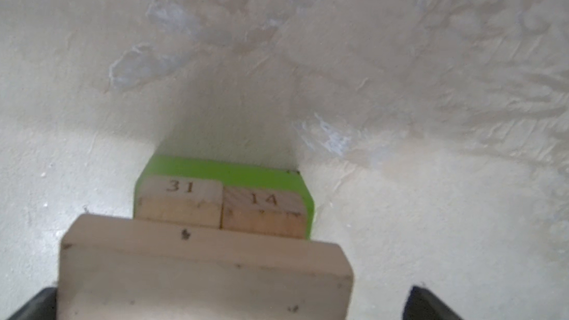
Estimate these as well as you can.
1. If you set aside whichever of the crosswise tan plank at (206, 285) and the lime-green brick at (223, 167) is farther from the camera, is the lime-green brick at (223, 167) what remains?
no
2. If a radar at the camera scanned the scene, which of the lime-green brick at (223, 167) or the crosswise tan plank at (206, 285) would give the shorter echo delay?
the crosswise tan plank
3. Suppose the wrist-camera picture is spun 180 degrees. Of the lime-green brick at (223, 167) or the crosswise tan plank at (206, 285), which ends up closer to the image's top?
the crosswise tan plank
